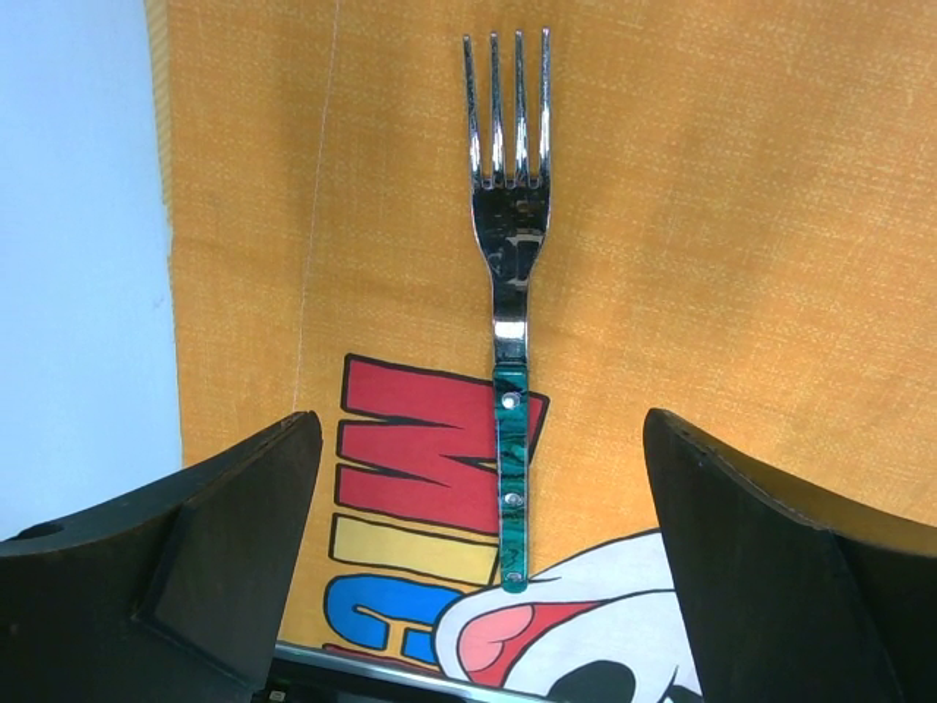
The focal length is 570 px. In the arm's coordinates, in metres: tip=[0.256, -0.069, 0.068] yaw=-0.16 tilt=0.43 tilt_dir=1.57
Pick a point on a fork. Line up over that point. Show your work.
Fork: at (508, 201)
Spot straight below the gripper: (491, 348)
Error right in the image ≈ 0.005 m
Error up in the image ≈ 0.048 m
Image right, in the arm's axes = (cos(yaw), sin(yaw)) = (cos(-0.16), sin(-0.16)) = (0.987, -0.159)
Image up, in the arm's axes = (-sin(yaw), cos(yaw)) = (0.159, 0.987)
Move = error right × image right + error up × image up = 0.005 × (0.987, -0.159) + 0.048 × (0.159, 0.987) = (0.013, 0.047) m
New position = tip + move = (0.256, -0.069) + (0.013, 0.047) = (0.269, -0.022) m
Distance to move = √(0.013² + 0.047²) = 0.049 m
Lined up already (within 0.02 m)? 0.049 ≥ 0.02, so no
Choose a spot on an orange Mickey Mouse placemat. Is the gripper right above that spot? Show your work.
Orange Mickey Mouse placemat: at (737, 277)
Spot straight below the gripper: (491, 348)
Error right in the image ≈ 0.076 m
Error up in the image ≈ 0.025 m
Image right, in the arm's axes = (cos(yaw), sin(yaw)) = (cos(-0.16), sin(-0.16)) = (0.987, -0.159)
Image up, in the arm's axes = (-sin(yaw), cos(yaw)) = (0.159, 0.987)
Move = error right × image right + error up × image up = 0.076 × (0.987, -0.159) + 0.025 × (0.159, 0.987) = (0.079, 0.013) m
New position = tip + move = (0.256, -0.069) + (0.079, 0.013) = (0.335, -0.056) m
Distance to move = √(0.079² + 0.013²) = 0.080 m
Lined up (within 0.02 m)? 0.080 ≥ 0.02, so no
